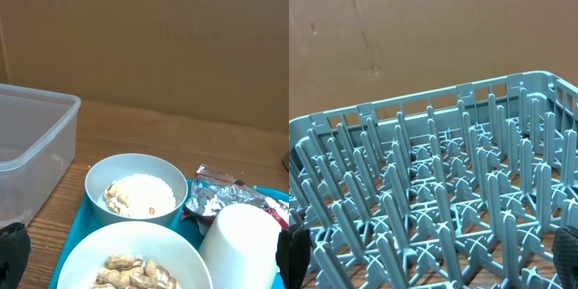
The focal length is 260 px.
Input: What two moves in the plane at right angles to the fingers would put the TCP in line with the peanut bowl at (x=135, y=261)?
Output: Lining up the fingers on the peanut bowl at (x=135, y=261) means moving them 0.7 inches left and 5.4 inches down.
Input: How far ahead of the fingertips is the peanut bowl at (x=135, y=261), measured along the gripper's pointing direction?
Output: For the fingertips to be even with the peanut bowl at (x=135, y=261), the arm must advance 4.1 inches.
